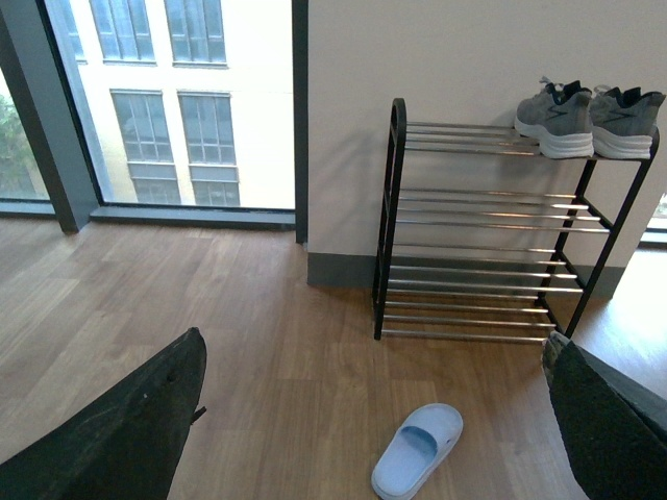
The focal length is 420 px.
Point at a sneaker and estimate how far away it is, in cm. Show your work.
Pixel: (554, 117)
Opposite edges: (552, 83), (555, 157)
Apparent size = √((555 − 552)² + (157 − 83)²) = 74 px
Real size ≈ 12.5 cm
Depth = focal length × real size ÷ apparent size = 420 × 12.5 ÷ 74 = 70.9 cm
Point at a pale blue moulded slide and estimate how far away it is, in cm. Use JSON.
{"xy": [427, 436], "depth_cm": 68.9}
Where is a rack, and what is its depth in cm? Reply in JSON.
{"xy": [420, 304], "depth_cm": 102.9}
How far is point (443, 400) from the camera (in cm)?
79.6
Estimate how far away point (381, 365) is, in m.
0.87
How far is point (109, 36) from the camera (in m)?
1.26
